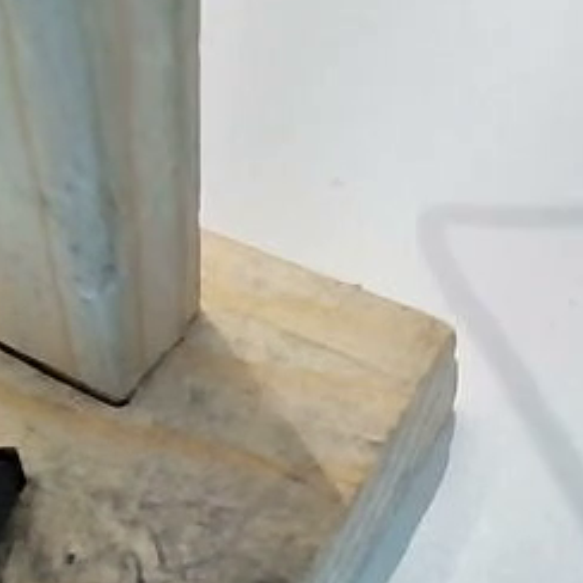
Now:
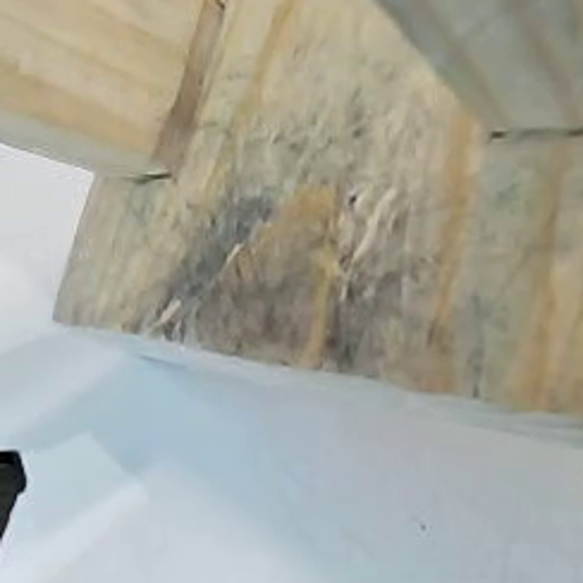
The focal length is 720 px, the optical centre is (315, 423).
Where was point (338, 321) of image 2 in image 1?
moved
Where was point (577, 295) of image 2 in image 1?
moved
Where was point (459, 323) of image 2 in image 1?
moved
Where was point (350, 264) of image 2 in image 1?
moved
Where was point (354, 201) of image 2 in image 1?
moved
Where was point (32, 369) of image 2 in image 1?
out of view
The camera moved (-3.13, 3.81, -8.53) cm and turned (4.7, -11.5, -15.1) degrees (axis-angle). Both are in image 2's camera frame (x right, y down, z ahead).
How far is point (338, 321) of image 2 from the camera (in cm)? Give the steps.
In image 1: it moved, so can't triangulate
Depth by eye ≈ 9.6 cm
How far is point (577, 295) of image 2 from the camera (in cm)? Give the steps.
In image 1: it moved, so can't triangulate
Depth by eye ≈ 7.3 cm
